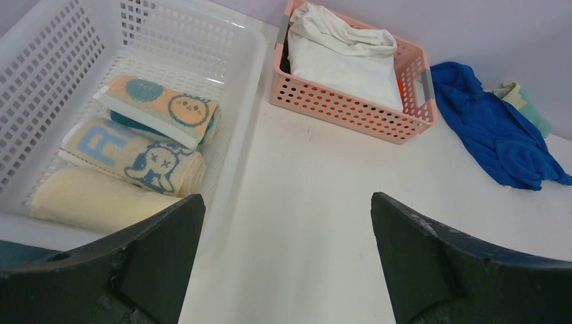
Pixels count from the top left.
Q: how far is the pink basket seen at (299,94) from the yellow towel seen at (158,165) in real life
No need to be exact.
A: Around 25 cm.
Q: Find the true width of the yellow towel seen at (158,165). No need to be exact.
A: Maybe 5 cm.
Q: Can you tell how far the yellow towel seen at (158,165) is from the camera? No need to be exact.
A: It's 33 cm away.
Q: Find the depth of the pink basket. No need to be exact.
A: 47 cm, roughly.
